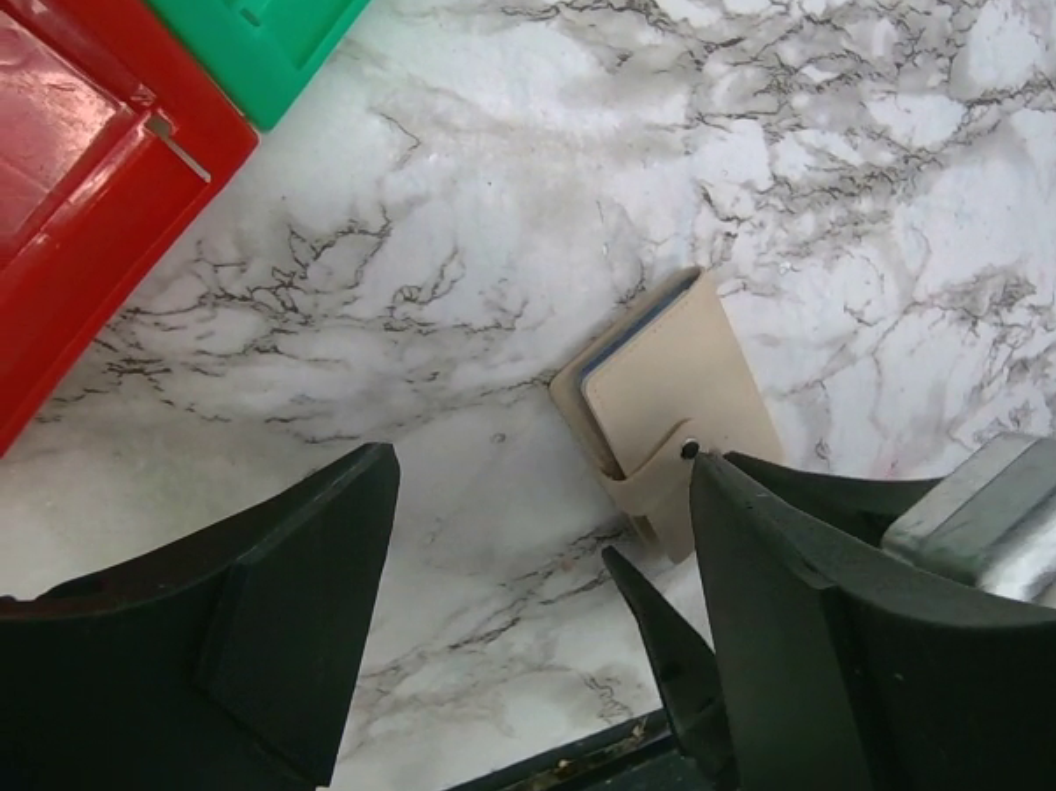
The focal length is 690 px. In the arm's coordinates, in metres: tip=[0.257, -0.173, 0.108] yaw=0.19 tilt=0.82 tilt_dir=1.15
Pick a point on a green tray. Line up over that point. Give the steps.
Green tray: at (264, 20)
Spot straight below the gripper: (395, 384)
Gap right in the picture: about -0.040 m
Gap up in the picture: about 0.095 m
Picture right, in the arm's axes = (cos(yaw), sin(yaw)) = (cos(0.19), sin(0.19)) = (0.982, 0.189)
Picture up, in the arm's axes = (-sin(yaw), cos(yaw)) = (-0.189, 0.982)
Move = gap right * picture right + gap up * picture up = -0.040 * (0.982, 0.189) + 0.095 * (-0.189, 0.982) = (-0.057, 0.086) m
Target = tip + move = (0.257, -0.173) + (-0.057, 0.086) = (0.200, -0.087) m
Distance to move = sqrt((-0.057)^2 + 0.086^2) = 0.103 m
Already lined up (within 0.02 m)? 0.103 >= 0.02, so no
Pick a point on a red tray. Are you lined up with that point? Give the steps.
Red tray: at (123, 139)
Spot straight below the gripper: (395, 384)
Gap right in the picture: about -0.068 m
Gap up in the picture: about 0.070 m
Picture right, in the arm's axes = (cos(yaw), sin(yaw)) = (cos(0.19), sin(0.19)) = (0.982, 0.189)
Picture up, in the arm's axes = (-sin(yaw), cos(yaw)) = (-0.189, 0.982)
Move = gap right * picture right + gap up * picture up = -0.068 * (0.982, 0.189) + 0.070 * (-0.189, 0.982) = (-0.080, 0.056) m
Target = tip + move = (0.257, -0.173) + (-0.080, 0.056) = (0.177, -0.117) m
Distance to move = sqrt((-0.080)^2 + 0.056^2) = 0.098 m
Lined up (within 0.02 m)? 0.098 >= 0.02, so no
